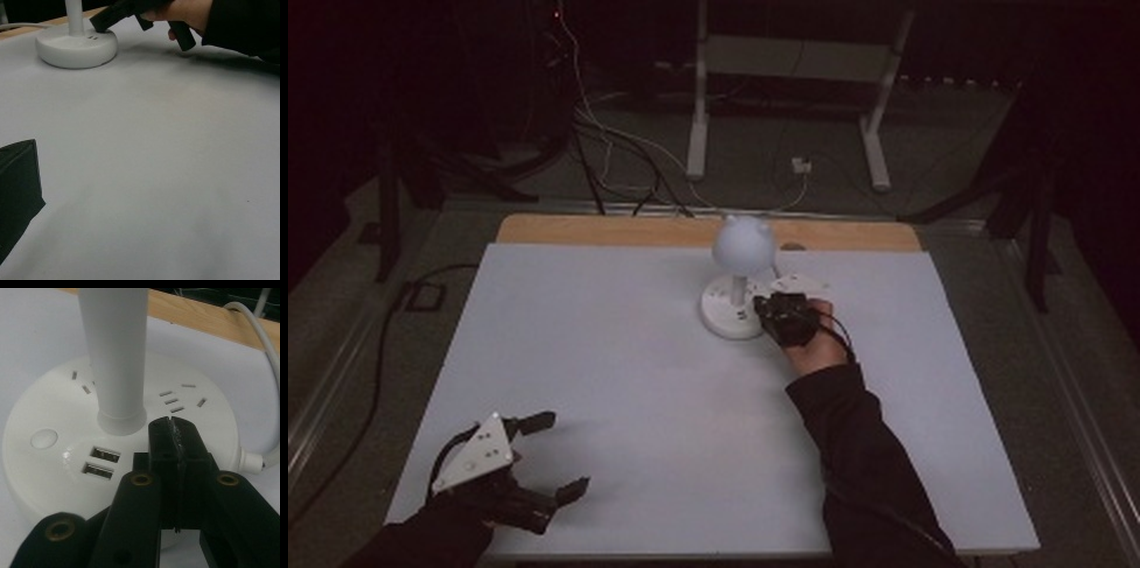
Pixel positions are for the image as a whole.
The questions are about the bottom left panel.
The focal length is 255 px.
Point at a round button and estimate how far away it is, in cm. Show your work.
Location: (43, 439)
Opposite edges: (30, 439), (56, 439)
Apparent size = 56 - 30 = 26 px
True size ≈ 1.2 cm
Distance from the camera = focal length · true size / apparent size = 255 · 1.2 / 26 = 11.8 cm
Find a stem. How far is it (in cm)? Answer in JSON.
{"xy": [114, 352], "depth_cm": 8.8}
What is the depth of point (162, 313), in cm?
29.3
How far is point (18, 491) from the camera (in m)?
0.103
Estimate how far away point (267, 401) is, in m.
0.178
